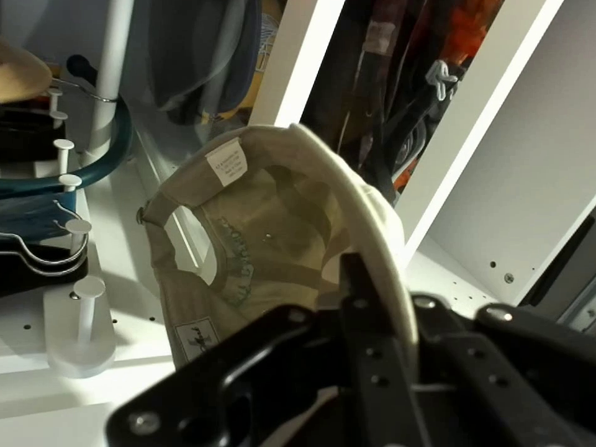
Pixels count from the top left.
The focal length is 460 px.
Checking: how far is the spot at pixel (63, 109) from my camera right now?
58 centimeters
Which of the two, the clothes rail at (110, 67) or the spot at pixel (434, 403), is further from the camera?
the clothes rail at (110, 67)
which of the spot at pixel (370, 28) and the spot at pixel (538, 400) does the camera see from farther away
the spot at pixel (370, 28)
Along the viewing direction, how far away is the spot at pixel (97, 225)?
47 centimeters
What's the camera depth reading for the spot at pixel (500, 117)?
65 centimeters
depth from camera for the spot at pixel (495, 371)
9 centimeters
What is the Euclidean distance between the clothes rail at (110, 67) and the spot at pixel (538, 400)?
54 centimeters
